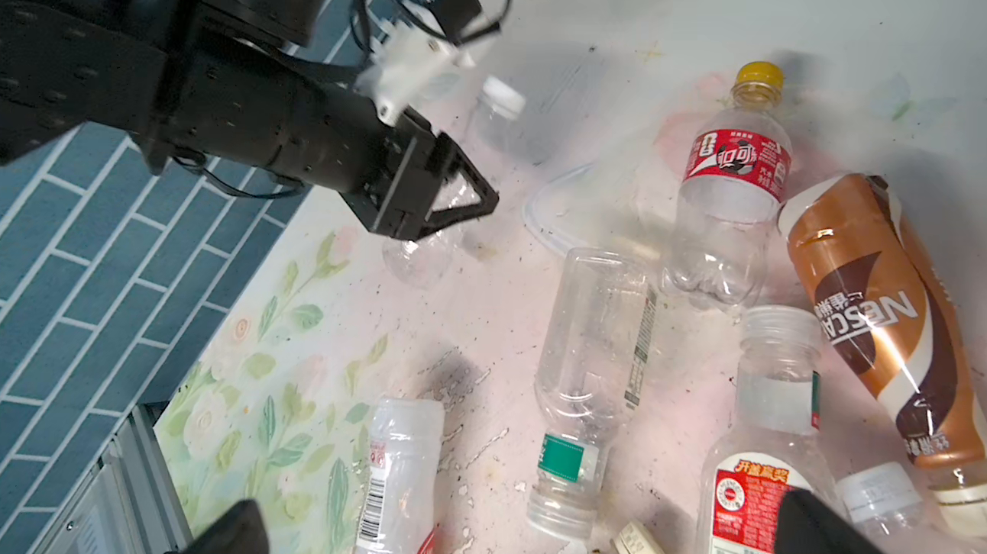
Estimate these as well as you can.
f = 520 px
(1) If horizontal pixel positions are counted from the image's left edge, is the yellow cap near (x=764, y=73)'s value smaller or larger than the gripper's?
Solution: larger
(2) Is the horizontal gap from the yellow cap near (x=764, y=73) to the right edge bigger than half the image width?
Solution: no
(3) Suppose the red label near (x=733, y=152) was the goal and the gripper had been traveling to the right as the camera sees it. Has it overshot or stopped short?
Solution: stopped short
